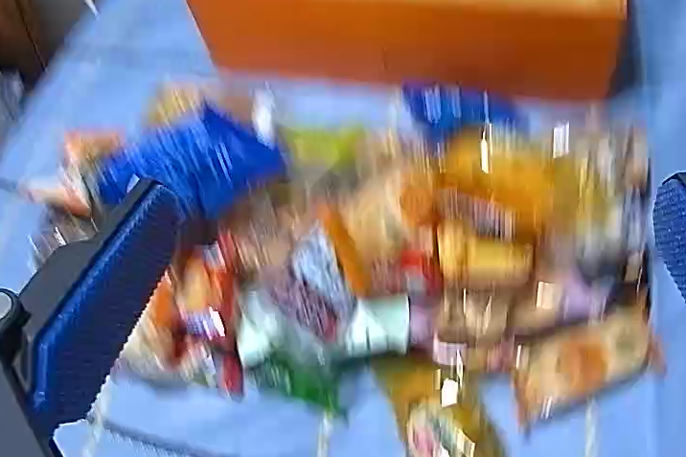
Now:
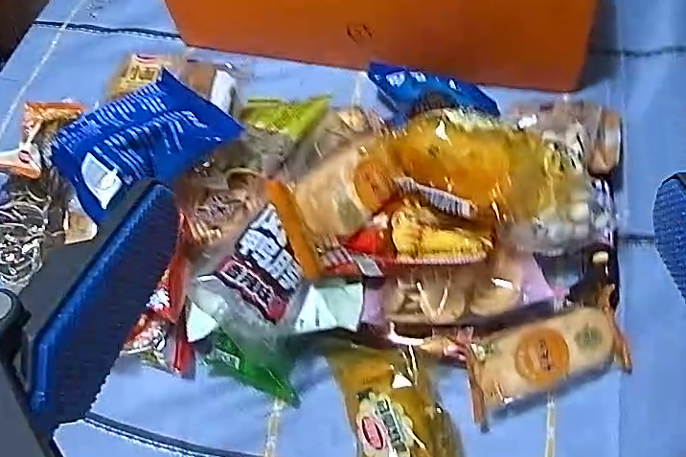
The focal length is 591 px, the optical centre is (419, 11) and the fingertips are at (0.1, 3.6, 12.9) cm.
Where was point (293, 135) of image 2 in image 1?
[334, 160]
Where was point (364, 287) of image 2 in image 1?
[411, 306]
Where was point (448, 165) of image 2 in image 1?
[488, 186]
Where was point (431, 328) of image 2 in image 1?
[476, 342]
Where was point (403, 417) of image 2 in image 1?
[453, 427]
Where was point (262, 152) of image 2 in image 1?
[304, 176]
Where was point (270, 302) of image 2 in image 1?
[321, 321]
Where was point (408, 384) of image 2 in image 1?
[456, 397]
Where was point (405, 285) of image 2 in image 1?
[451, 302]
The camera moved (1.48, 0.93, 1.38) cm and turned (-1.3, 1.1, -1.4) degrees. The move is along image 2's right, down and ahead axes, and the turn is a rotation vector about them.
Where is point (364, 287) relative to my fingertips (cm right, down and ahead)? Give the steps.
In image 1: (411, 306)
Lens distortion: too large to triangulate
Estimated depth ≈ 29.8 cm
Right of the camera ≈ -3.0 cm
Down from the camera ≈ 15.1 cm
From the fingertips = (right, down, depth) - fingertips = (-3.0, 15.1, 29.8) - (0.1, 3.6, 12.9) = (-3.1, 11.5, 16.9) cm
Between the fingers? no
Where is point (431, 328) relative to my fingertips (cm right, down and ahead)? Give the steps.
In image 1: (476, 342)
Lens distortion: too large to triangulate
Estimated depth ≈ 29.8 cm
Right of the camera ≈ 0.7 cm
Down from the camera ≈ 17.8 cm
From the fingertips = (right, down, depth) - fingertips = (0.7, 17.8, 29.8) - (0.1, 3.6, 12.9) = (0.6, 14.2, 16.9) cm
Between the fingers? no
